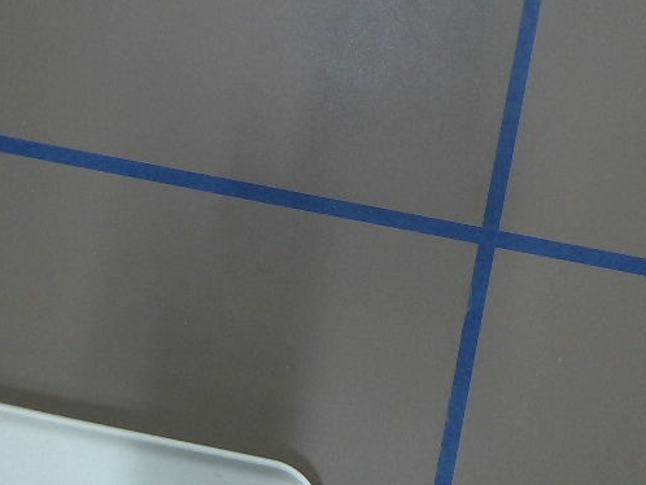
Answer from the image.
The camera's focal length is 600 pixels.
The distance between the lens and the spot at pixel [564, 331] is 0.347 m.
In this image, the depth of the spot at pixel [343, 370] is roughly 0.347 m.
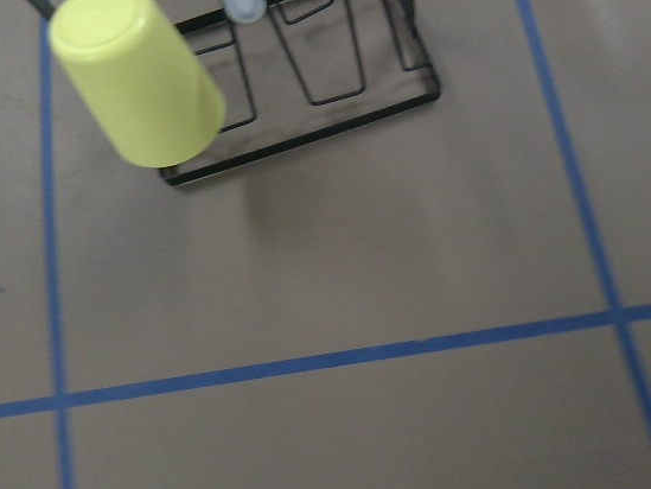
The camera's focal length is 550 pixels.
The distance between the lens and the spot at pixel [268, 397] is 0.399 m.
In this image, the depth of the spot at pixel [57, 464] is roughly 0.422 m.
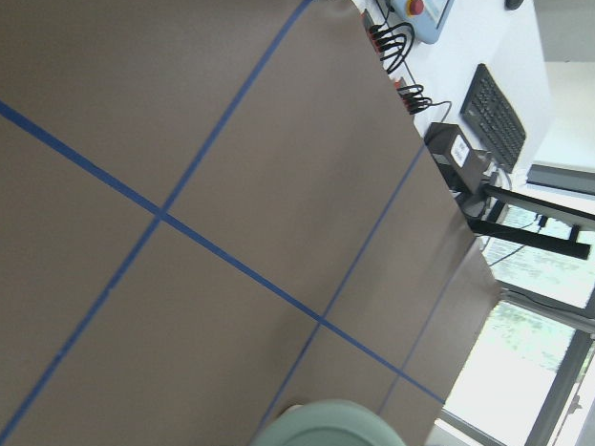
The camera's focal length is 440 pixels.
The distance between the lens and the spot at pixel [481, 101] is 1.175 m.
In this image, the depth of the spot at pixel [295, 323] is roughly 0.744 m.
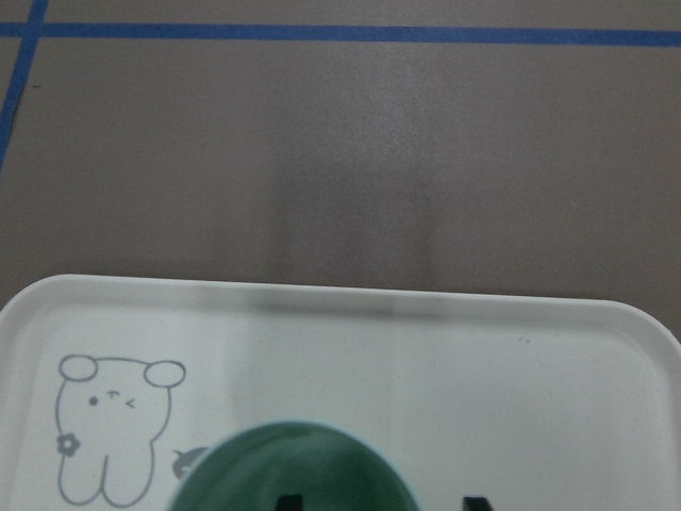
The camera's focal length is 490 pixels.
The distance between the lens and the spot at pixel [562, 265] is 0.233 m.
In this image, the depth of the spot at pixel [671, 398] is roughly 0.210 m.
